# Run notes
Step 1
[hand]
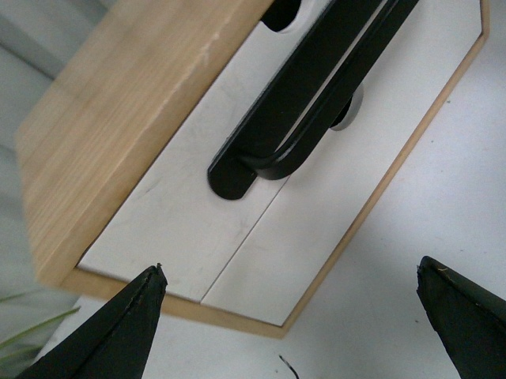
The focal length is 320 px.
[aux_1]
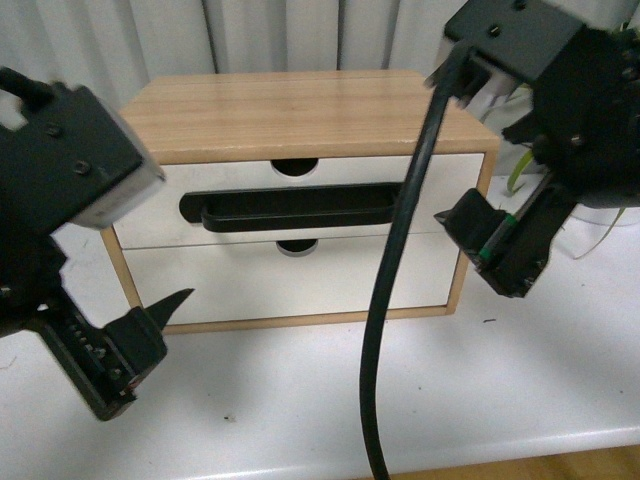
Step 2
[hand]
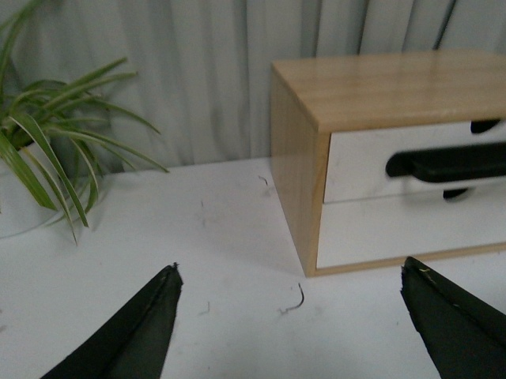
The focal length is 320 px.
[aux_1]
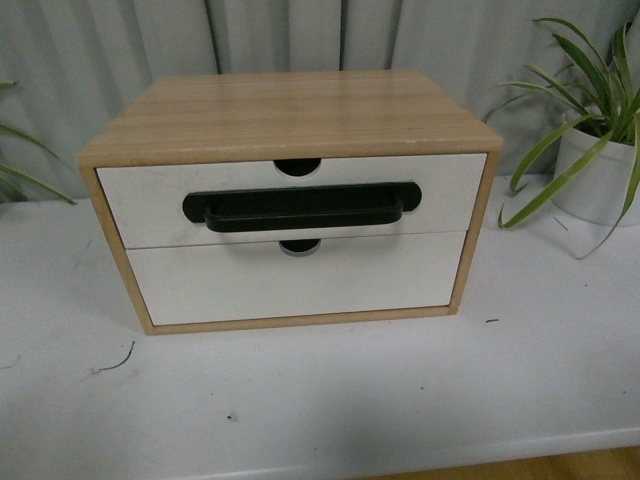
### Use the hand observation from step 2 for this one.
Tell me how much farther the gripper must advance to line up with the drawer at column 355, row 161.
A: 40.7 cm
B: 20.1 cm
B

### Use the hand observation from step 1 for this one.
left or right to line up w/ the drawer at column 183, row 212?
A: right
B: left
B

